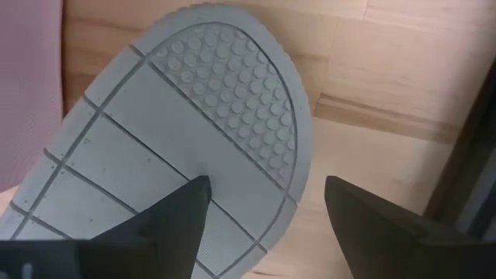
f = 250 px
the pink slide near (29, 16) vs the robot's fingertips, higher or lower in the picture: Higher.
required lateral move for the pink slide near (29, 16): Left.
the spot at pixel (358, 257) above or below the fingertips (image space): Below.
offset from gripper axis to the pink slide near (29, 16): 12 centimeters left, 7 centimeters up.
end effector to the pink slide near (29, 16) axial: 4 centimeters.
